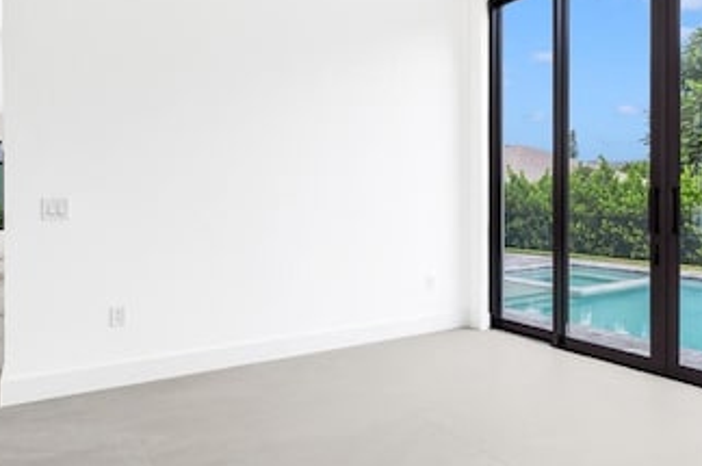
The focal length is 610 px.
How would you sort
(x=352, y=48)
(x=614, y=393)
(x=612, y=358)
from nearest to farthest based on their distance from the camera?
(x=614, y=393)
(x=612, y=358)
(x=352, y=48)

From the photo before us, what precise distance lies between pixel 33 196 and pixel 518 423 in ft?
9.43

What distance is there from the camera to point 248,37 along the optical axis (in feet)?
14.0

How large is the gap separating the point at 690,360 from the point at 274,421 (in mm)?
2347

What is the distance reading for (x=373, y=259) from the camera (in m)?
4.75

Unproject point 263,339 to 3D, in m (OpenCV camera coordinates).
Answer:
(-0.54, 0.71, 4.36)

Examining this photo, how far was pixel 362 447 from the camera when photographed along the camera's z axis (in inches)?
108

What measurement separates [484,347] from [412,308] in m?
0.75

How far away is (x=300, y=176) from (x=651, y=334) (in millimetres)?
2598

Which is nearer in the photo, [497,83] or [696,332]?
[696,332]

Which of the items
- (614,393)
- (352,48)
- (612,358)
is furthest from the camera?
(352,48)

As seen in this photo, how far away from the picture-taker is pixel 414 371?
3.88 meters

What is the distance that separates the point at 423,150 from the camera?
16.2 feet

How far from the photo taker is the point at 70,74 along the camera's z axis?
3860 millimetres

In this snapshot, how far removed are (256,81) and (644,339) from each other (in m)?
3.08

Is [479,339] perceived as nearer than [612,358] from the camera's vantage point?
No

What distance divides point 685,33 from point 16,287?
13.2ft

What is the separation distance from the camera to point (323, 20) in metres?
4.49

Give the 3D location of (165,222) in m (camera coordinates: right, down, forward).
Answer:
(-1.08, -0.07, 4.10)

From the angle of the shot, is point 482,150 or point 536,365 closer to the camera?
point 536,365

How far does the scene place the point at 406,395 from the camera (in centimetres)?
342

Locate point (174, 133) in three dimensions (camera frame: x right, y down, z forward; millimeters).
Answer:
(-1038, -622, 4108)

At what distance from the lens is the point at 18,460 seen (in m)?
2.95
